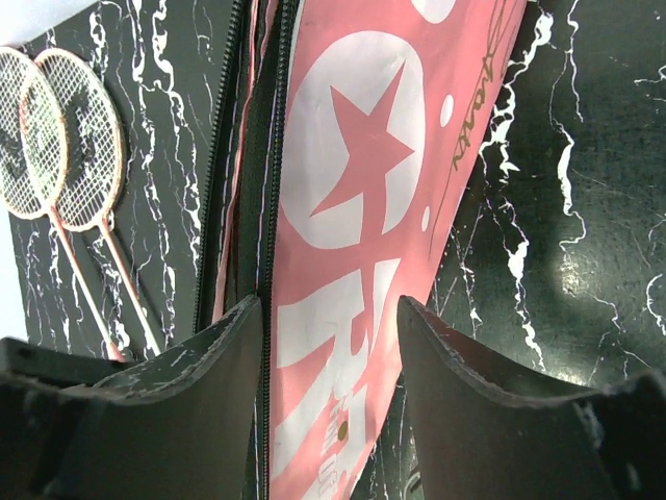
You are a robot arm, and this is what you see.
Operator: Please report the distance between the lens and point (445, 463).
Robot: 0.086 m
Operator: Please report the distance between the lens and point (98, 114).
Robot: 0.497 m
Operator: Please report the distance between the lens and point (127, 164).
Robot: 0.490 m
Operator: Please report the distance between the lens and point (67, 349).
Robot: 0.590 m
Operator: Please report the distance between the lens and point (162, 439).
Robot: 0.061 m
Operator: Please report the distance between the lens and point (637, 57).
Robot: 0.258 m
